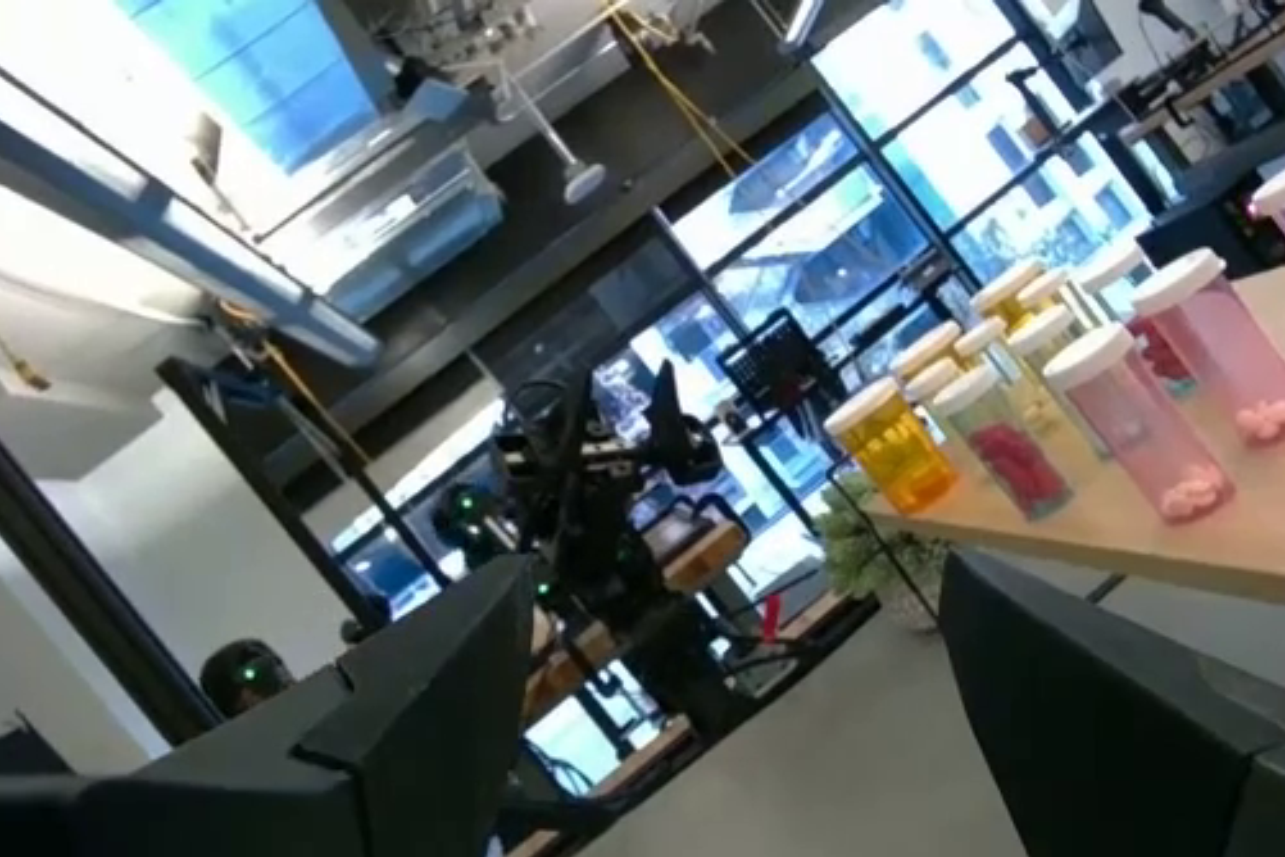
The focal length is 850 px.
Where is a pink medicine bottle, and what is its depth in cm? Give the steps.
Pixel: (1186, 298)
Edge pixels: (1167, 268), (1278, 440)
Span in pixels = √((1278 - 1167)² + (440 - 268)²) = 205 px
Actual span ≈ 6.3 cm
Depth = focal length · actual span / span in pixels = 850 · 6.3 / 205 = 26.1 cm
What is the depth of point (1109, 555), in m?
0.27
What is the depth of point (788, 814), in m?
0.57
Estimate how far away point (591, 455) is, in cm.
63.1
